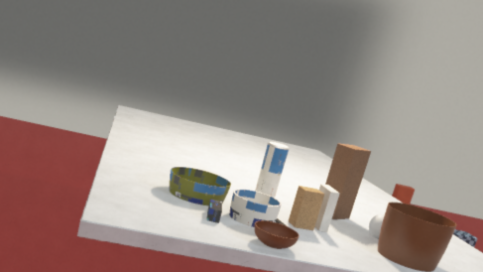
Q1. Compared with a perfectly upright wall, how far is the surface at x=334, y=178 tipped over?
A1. About 0 deg

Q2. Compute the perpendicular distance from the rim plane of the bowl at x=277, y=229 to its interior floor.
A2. About 2.7 centimeters

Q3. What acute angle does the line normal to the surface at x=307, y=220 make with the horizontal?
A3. About 0 deg

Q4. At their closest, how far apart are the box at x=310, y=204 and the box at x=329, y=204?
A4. About 1.5 centimeters

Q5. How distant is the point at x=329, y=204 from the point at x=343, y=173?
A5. About 14.7 centimeters

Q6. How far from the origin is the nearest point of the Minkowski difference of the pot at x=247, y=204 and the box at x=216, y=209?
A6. About 1.8 centimeters

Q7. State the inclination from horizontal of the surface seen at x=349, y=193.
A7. About 90 deg

